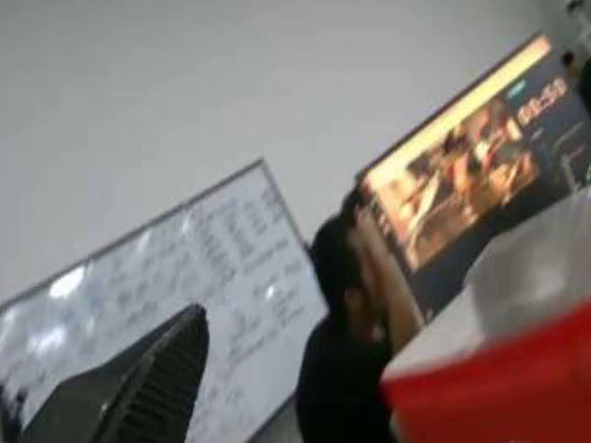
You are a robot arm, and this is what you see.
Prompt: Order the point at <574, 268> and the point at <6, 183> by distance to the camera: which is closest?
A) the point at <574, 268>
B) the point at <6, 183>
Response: A

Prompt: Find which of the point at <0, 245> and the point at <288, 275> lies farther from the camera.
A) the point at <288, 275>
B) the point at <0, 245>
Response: A

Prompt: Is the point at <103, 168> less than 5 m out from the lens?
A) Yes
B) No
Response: A

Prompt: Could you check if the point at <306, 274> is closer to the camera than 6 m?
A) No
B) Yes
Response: B

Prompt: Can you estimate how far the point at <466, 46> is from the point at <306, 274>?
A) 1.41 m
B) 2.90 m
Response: B

